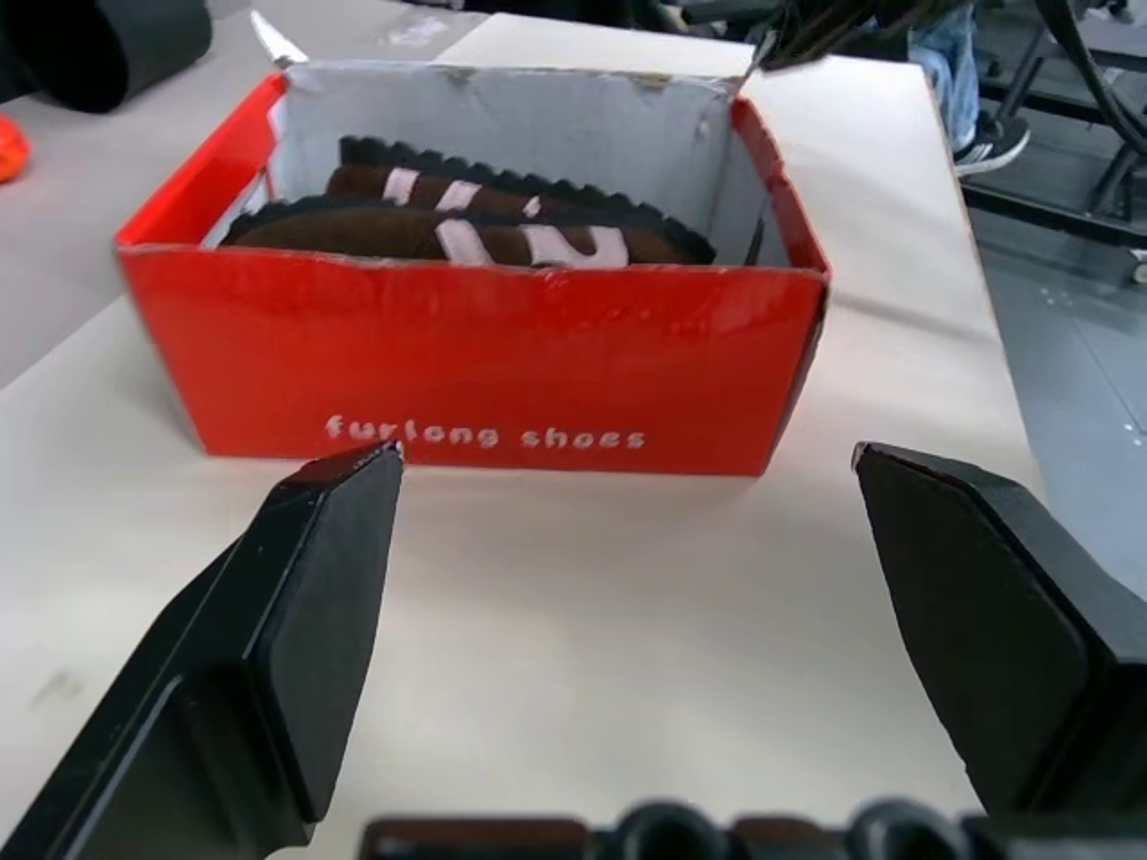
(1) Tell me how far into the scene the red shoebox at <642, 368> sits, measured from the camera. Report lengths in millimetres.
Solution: About 212 millimetres
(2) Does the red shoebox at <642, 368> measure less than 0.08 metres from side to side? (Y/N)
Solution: N
